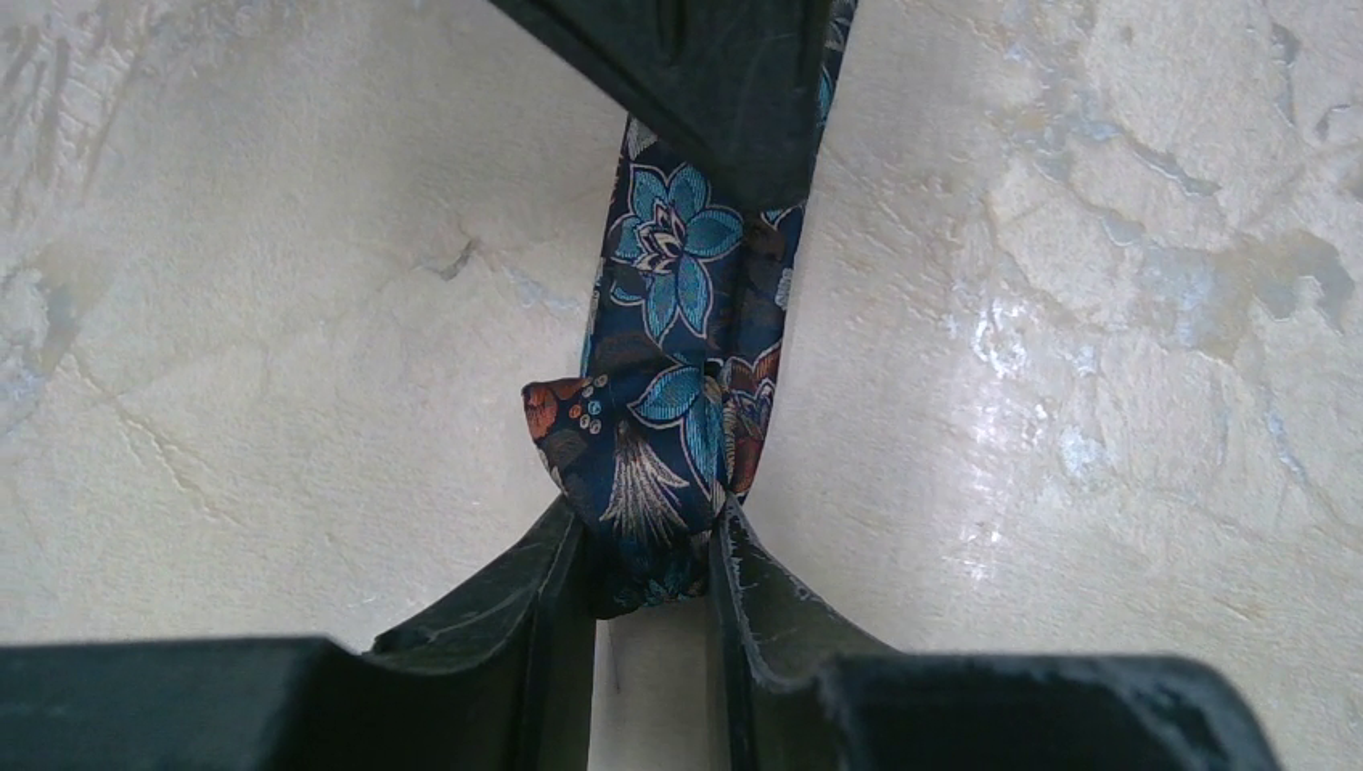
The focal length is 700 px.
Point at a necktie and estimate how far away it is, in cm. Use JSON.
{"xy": [645, 426], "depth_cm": 11.9}
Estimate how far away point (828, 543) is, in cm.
15.4
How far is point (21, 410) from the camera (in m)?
0.169
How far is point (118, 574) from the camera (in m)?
0.161
